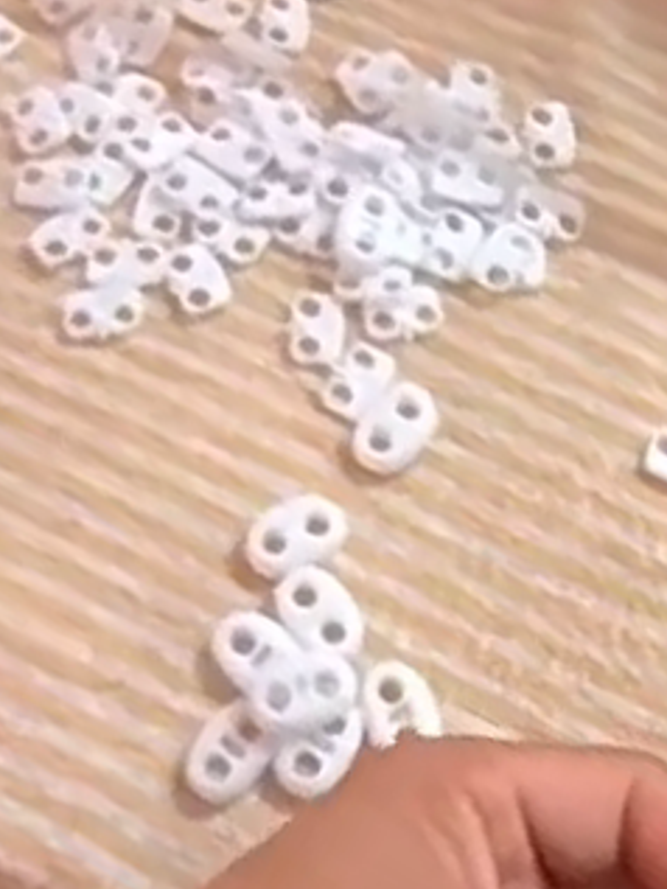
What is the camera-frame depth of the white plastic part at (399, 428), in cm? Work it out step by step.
Opposite edges: (428, 392), (362, 471)
True size parallel to the image plane ≈ 2.4 cm
Size in pixels = √((428 − 362)² + (471 − 392)²) = 103 px
Focal length ≈ 1760 px
Depth = focal length × true size / size in pixels = 1760 × 2.4 / 103 = 41.0 cm
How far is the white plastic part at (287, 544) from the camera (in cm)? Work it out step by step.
Opposite edges: (239, 554), (346, 517)
True size parallel to the image plane ≈ 2.5 cm
Size in pixels = √((346 − 239)² + (554 − 517)²) = 113 px
Depth = focal length × true size / size in pixels = 1760 × 2.5 / 113 = 38.9 cm
